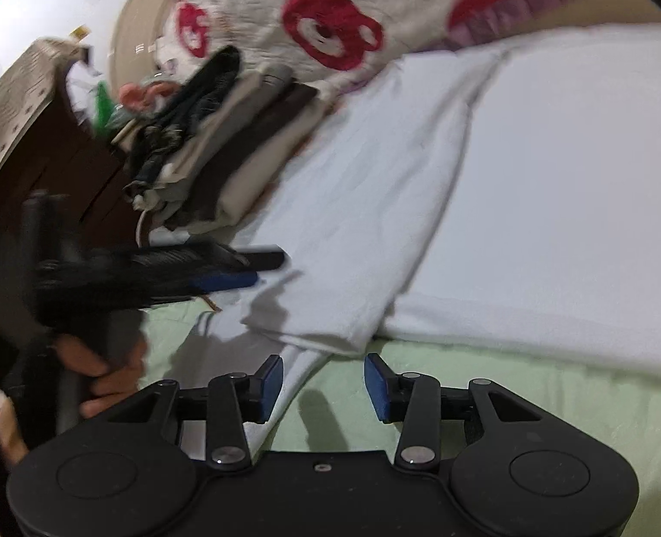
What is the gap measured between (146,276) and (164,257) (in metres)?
0.01

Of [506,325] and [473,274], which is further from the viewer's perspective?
[473,274]

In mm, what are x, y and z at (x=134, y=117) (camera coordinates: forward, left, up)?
(830, 630, 505)

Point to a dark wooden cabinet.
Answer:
(46, 163)

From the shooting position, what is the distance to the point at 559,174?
173mm

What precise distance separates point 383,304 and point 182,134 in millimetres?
381

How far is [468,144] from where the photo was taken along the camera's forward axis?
249 mm

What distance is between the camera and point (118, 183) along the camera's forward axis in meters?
0.68

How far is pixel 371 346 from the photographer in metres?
0.18

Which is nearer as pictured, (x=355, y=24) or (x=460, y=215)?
(x=460, y=215)

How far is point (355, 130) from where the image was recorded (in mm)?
420

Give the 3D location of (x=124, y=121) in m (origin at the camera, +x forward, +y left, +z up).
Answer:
(0.824, 0.667, 0.497)

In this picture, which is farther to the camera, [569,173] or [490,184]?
[490,184]

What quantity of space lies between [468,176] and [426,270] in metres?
0.09

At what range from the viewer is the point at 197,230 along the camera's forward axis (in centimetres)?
57.8

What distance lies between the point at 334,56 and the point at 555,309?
66.4 cm

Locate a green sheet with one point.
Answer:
[521, 392]

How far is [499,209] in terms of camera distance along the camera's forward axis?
190 millimetres

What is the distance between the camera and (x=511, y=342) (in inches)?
5.01
